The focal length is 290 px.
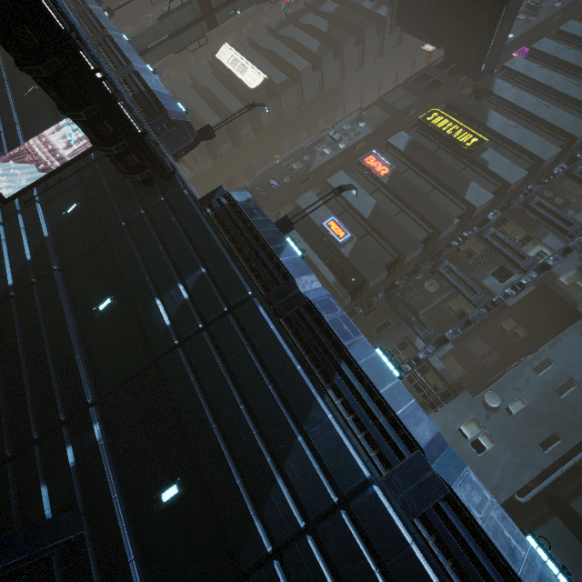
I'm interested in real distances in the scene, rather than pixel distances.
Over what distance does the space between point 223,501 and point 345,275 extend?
15.1 metres

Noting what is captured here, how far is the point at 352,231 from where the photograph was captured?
21172mm

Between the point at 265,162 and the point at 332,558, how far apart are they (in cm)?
4068

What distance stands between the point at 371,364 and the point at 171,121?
51.8 ft

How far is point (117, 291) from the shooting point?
1076 cm

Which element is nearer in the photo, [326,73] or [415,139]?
[415,139]

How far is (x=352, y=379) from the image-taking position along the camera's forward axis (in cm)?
823

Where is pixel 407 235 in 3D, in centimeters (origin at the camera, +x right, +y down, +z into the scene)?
(794, -374, 1978)

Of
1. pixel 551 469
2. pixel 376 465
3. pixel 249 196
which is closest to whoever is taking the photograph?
pixel 376 465

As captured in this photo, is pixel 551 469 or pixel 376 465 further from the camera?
pixel 551 469

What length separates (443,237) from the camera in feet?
67.1

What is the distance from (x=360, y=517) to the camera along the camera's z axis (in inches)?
260

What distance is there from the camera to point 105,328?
10219 millimetres

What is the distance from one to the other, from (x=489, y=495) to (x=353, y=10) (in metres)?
50.2

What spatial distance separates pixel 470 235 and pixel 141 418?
21.7 meters

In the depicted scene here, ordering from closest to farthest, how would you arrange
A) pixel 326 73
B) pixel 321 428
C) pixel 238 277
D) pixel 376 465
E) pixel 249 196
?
1. pixel 321 428
2. pixel 376 465
3. pixel 238 277
4. pixel 249 196
5. pixel 326 73

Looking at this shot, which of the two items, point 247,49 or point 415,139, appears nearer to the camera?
point 415,139

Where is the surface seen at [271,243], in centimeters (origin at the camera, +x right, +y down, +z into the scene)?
(-72, -176, 1076)

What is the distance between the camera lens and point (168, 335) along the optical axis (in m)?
9.39

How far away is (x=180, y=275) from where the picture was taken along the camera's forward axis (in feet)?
34.4

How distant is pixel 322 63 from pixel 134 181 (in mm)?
31829

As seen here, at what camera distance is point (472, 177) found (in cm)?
2098

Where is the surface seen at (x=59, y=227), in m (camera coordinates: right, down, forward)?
(-10.15, -2.77, 12.77)
